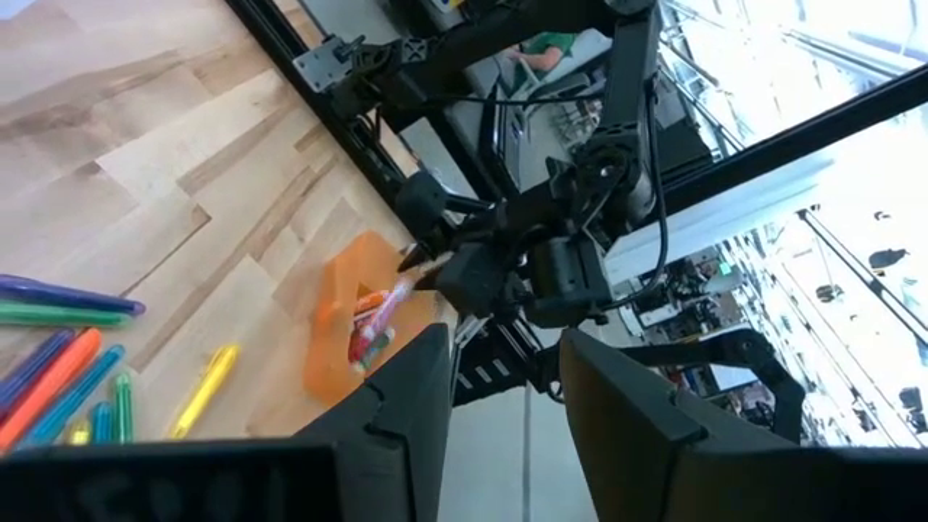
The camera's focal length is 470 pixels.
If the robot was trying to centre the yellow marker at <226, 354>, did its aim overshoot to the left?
no
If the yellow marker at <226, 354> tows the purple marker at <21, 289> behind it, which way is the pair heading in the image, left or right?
right
